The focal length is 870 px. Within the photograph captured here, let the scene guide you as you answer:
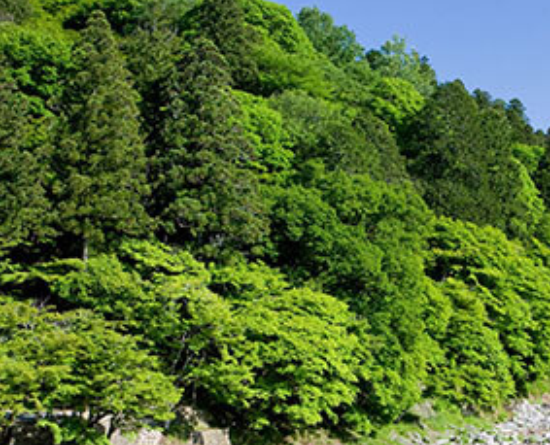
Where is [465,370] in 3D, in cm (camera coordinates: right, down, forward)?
(1044, 812, 4677)

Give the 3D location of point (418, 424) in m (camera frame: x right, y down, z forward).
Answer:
(7.46, 10.47, 44.51)

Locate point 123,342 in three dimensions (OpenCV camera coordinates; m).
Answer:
(-4.99, 4.03, 30.12)

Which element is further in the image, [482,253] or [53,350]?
[482,253]

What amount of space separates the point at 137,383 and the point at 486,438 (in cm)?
2227

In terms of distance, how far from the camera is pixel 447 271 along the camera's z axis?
52810mm

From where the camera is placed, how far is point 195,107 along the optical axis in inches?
1701

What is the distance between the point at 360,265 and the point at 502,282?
16.9 metres

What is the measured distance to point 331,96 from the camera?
71993 millimetres

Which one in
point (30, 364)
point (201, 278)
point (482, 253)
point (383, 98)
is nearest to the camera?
point (30, 364)

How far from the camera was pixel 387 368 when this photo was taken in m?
39.5

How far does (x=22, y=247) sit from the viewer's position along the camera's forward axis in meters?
44.0

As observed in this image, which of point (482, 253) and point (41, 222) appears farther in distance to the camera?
point (482, 253)

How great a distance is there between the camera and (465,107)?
6579 centimetres

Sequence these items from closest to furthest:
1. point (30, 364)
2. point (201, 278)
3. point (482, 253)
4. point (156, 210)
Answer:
point (30, 364) → point (201, 278) → point (156, 210) → point (482, 253)

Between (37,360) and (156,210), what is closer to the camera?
(37,360)

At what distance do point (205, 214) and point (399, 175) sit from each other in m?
16.3

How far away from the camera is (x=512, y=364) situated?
51813 mm

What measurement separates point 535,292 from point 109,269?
3097cm

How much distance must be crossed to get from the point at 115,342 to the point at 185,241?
13446 millimetres

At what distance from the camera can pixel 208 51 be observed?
4555cm

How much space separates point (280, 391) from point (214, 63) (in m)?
19.2

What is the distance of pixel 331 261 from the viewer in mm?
40328
